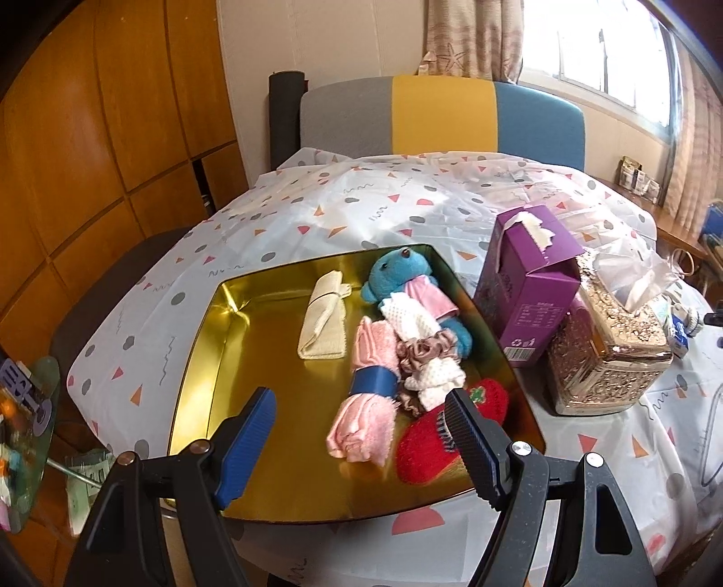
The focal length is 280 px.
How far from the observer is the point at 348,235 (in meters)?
0.441

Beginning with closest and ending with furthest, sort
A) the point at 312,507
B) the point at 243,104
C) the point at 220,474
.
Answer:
the point at 220,474 → the point at 312,507 → the point at 243,104

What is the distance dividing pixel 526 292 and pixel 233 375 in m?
0.294

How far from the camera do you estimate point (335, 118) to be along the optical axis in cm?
86.2

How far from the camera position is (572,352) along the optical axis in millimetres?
189

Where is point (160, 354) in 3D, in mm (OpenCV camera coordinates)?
(-277, 55, 311)

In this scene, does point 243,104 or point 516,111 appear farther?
point 243,104

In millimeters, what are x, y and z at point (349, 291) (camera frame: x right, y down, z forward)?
(-11, -28, 328)

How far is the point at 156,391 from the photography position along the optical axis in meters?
0.266

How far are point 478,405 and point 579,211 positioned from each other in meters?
0.582

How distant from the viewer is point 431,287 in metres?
0.282

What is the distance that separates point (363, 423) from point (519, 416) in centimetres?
11.7

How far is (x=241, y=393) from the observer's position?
0.850ft

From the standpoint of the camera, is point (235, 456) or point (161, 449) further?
point (161, 449)

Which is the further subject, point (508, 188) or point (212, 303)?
point (508, 188)

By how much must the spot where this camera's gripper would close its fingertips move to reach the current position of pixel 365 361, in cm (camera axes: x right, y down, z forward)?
(0.5, 0.3, 9.3)

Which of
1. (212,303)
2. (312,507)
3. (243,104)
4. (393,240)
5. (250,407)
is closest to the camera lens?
(250,407)

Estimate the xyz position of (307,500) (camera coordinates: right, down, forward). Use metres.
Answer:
(-0.040, 0.144, 0.179)

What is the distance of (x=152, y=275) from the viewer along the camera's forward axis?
49.3cm

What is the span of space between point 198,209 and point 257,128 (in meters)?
0.549

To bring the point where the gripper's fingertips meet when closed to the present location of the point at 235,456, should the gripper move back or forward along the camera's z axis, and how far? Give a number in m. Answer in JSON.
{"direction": "back", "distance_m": 0.059}

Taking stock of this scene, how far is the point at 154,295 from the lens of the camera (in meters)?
0.427

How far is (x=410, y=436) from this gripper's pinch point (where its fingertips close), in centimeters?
9.5

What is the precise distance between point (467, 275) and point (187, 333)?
1.322 ft

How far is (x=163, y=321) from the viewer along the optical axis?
365mm

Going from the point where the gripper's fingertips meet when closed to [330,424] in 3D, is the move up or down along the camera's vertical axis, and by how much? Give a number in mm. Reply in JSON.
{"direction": "down", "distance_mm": 60}

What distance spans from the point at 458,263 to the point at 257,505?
0.387m
